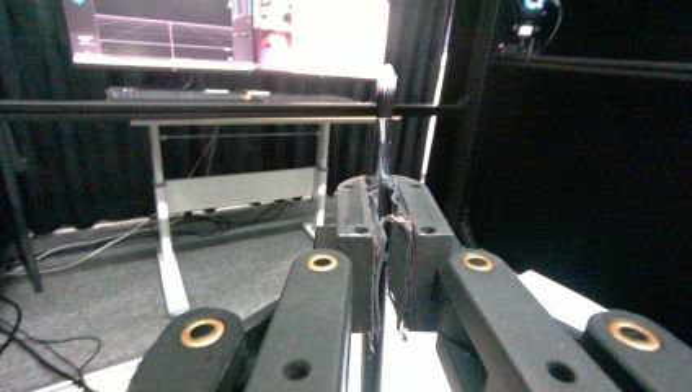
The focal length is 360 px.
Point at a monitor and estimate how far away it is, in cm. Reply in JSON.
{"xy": [314, 36], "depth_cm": 169.2}
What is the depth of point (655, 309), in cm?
95.8
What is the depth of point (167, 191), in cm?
149.3
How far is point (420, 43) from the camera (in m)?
2.264
